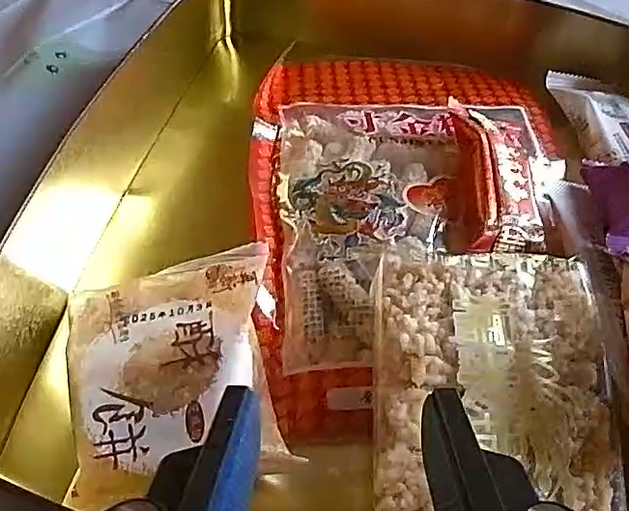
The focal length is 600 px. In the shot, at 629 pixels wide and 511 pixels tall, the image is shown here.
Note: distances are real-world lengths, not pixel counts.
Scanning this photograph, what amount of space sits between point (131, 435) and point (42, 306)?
0.065m

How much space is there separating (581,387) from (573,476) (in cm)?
2.8

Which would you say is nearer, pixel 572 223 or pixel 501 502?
pixel 501 502

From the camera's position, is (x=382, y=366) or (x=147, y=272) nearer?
(x=382, y=366)

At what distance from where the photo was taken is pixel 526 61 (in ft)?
0.973

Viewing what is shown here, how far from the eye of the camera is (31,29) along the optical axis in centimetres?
32.0

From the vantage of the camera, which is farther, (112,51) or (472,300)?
(112,51)

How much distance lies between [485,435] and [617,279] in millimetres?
87

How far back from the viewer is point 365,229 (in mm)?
217

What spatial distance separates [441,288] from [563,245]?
2.69 inches

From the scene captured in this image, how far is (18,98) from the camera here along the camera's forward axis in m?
0.276

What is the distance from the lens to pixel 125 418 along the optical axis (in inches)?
6.28

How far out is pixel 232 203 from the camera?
0.246 metres

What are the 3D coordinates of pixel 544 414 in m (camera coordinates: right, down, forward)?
(0.066, 0.046, 0.159)

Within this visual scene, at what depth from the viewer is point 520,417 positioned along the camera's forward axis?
15.8 cm

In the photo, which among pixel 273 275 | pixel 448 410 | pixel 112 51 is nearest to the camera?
pixel 448 410

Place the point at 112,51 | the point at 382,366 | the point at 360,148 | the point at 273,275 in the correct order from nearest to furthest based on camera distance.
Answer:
the point at 382,366 → the point at 273,275 → the point at 360,148 → the point at 112,51

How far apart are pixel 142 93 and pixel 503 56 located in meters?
0.189

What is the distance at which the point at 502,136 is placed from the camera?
0.232 m

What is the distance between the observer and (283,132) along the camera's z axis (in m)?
0.260

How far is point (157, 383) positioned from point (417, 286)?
3.26 inches

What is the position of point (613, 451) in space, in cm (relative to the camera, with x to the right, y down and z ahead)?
(8.8, 5.9, 15.4)

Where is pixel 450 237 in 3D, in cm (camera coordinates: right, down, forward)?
(5.0, -0.7, 21.5)
